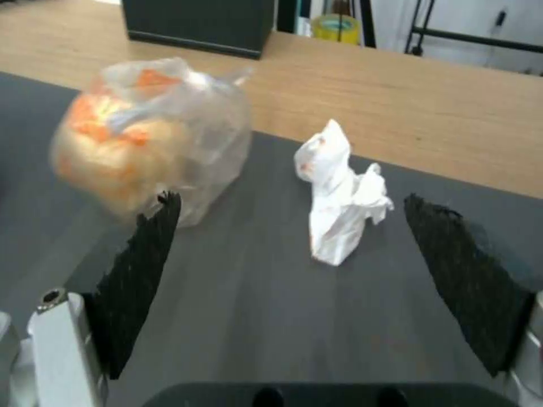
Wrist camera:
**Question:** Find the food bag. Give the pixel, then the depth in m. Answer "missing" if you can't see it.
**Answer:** 153,142, 0.153 m

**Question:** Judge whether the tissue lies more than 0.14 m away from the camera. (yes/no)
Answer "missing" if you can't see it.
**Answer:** yes

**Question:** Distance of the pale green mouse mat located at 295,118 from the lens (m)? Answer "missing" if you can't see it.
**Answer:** missing

